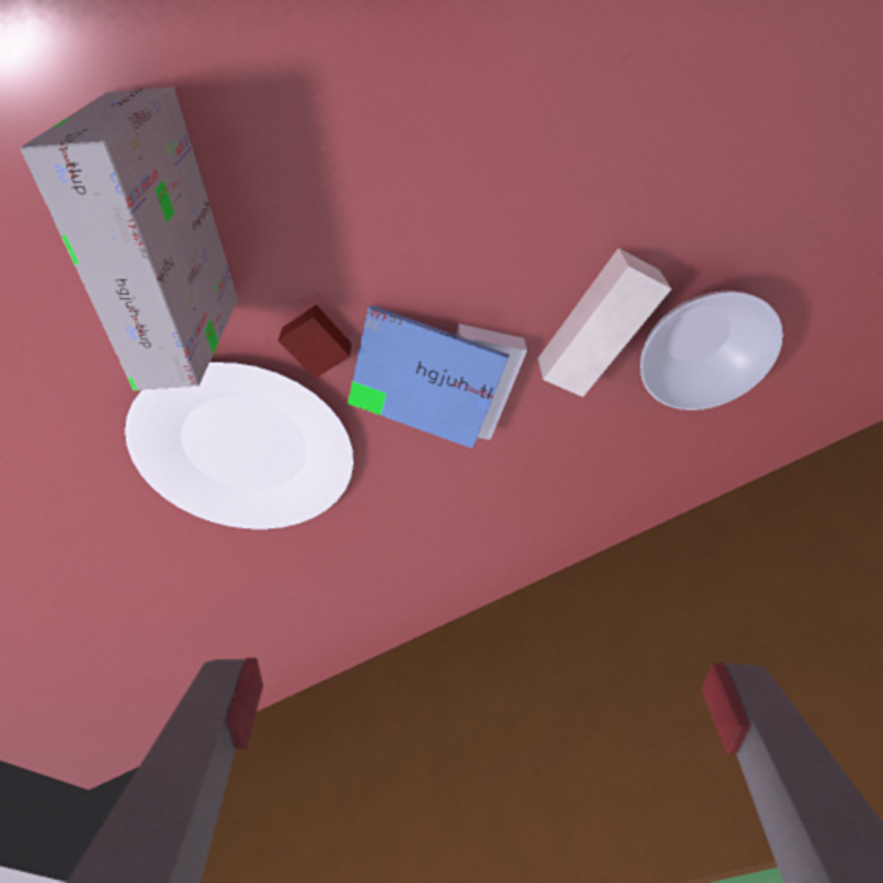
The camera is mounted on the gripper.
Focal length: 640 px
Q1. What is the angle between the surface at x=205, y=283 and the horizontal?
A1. approx. 90 degrees

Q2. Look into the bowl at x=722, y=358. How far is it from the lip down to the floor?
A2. approx. 3 cm

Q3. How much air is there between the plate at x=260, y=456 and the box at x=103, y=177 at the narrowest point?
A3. approx. 4 cm

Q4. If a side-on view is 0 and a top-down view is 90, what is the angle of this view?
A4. approx. 49 degrees

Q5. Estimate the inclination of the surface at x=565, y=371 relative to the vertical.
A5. approx. 90 degrees

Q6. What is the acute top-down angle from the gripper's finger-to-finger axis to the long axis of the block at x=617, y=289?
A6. approx. 63 degrees

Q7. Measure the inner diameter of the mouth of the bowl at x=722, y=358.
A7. approx. 10 cm

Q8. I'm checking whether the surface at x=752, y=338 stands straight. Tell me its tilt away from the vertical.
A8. approx. 46 degrees

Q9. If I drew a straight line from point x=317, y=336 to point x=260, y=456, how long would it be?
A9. approx. 14 cm

